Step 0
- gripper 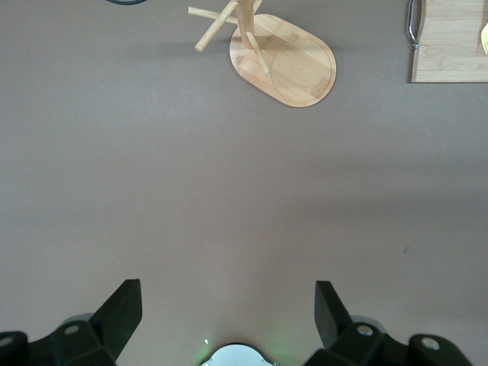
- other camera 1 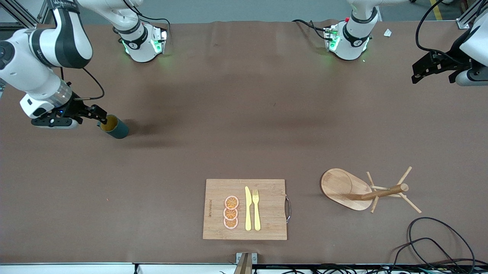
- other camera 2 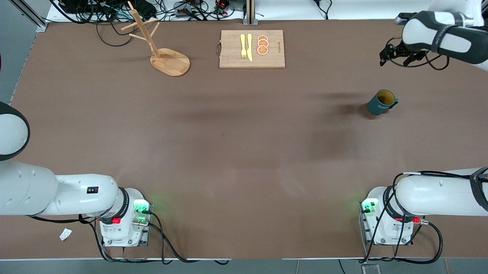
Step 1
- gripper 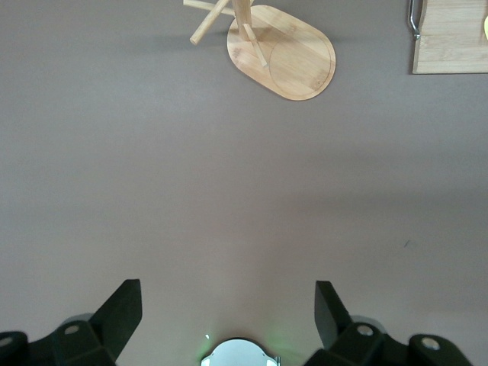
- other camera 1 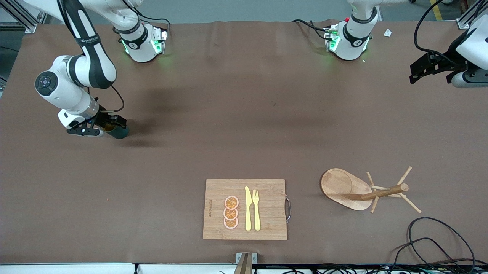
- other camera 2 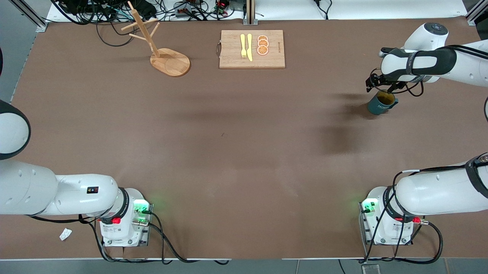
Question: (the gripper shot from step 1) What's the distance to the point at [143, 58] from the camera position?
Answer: ~58.9 centimeters

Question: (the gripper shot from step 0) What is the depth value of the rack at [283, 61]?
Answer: ~57.9 centimeters

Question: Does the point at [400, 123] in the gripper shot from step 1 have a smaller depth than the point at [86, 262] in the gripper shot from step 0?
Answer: yes

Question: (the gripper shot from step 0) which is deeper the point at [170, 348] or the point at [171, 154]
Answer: the point at [170, 348]

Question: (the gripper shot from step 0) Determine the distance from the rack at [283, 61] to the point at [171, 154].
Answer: ~29.9 centimeters

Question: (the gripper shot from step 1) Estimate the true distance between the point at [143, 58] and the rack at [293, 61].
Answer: ~29.9 centimeters

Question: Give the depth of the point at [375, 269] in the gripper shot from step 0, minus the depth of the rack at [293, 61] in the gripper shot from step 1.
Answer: 10.4 centimeters

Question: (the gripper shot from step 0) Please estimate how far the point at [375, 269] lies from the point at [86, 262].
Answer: ~67.6 centimeters

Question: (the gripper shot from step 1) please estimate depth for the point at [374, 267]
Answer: ~67.4 centimeters

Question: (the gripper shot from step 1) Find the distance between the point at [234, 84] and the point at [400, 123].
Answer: ~34.5 centimeters

